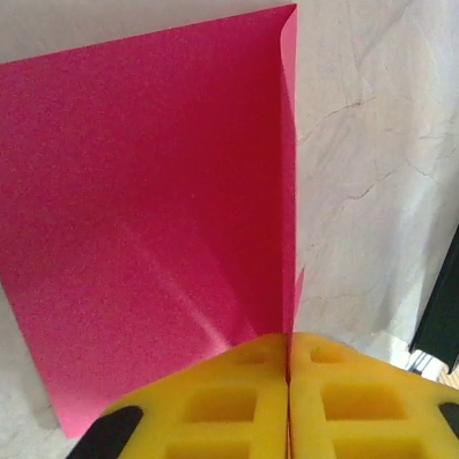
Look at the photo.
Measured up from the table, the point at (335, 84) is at 0.0 cm.
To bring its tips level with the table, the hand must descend 4.8 cm.
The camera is 8.4 cm above the table.
